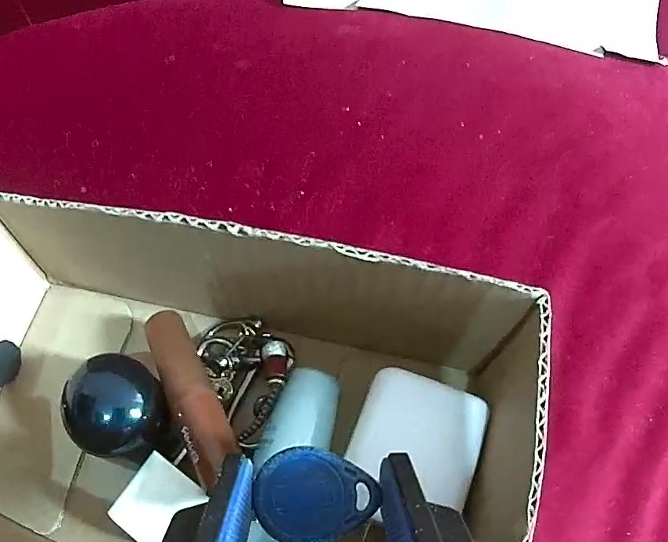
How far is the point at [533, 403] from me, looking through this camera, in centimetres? The depth is 11.5 centimetres.
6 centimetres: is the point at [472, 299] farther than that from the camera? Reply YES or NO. YES
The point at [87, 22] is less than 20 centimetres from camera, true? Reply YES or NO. NO
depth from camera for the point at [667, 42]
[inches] Depth: 12.8 inches.
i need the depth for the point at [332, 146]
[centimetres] Somewhere near 24.6 centimetres.
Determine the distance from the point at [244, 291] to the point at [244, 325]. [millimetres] I get 21 millimetres.
